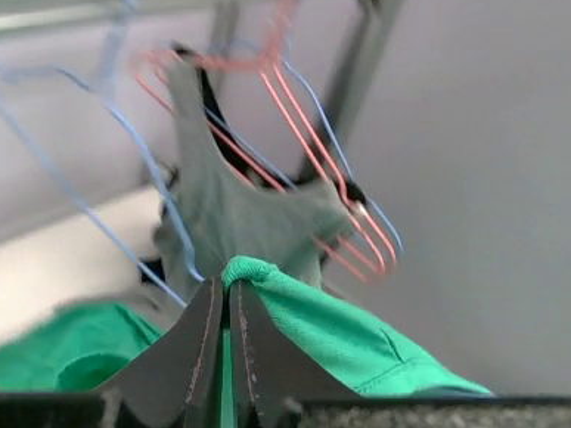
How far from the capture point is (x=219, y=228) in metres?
0.682

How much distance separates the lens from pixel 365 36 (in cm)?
69.5

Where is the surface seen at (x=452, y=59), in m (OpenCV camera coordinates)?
(0.208, -0.194, 0.751)

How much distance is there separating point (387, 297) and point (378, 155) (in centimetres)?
23.5

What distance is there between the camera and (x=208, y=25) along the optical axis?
963 millimetres

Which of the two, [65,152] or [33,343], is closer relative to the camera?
[33,343]

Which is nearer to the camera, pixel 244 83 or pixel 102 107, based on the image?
pixel 102 107

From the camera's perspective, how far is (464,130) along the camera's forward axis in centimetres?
77.4

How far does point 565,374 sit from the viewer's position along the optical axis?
0.802 metres

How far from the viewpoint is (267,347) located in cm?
9.7

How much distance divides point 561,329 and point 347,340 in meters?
0.716

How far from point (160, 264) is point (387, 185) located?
355 mm

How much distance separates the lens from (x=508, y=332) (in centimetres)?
83.5

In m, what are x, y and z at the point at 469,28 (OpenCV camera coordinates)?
(0.222, -0.224, 0.724)

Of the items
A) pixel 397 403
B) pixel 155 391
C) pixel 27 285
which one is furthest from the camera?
pixel 27 285

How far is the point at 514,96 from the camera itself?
0.720 m

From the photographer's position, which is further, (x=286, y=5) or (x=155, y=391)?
(x=286, y=5)

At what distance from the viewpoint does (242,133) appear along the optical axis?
41.04 inches

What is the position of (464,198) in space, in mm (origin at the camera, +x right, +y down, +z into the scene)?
(239, -21, 806)

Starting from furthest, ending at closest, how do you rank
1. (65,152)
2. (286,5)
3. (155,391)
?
(65,152)
(286,5)
(155,391)

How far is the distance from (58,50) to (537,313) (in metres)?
0.730

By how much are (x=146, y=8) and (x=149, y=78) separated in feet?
1.731
